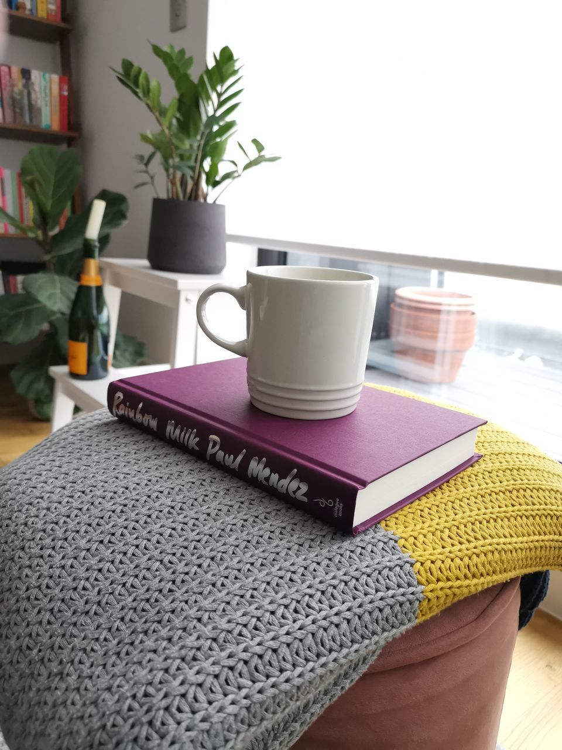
Question: I need the actual distance from the white ceramic mug at <302, 337> to the surface at <195, 502>, not the on-screen one. Give it in cm. Return JSON.
Answer: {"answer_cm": 13}

Question: I'd like the distance from the camera to the surface at <307, 563>. Give it in cm. Return JSON.
Answer: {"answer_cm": 47}

Question: distance from the purple hardcover book at <302, 449> to the book spine at <237, 454> (cm)? Return JSON.
Answer: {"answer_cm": 5}

Question: How far does the camera sit from the book spine at <237, 454> (cm)? Return JSON.
Answer: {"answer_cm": 52}

Question: how far away is the surface at <381, 593> from the camera in this shot
Give it in cm. Return JSON.
Answer: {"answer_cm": 46}

Question: The white ceramic mug — depth (cm)? Return JSON.
Answer: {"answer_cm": 52}

Question: What's the depth of the purple hardcover book at <302, 449> in this frame (cm)? Return JSON.
Answer: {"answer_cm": 50}

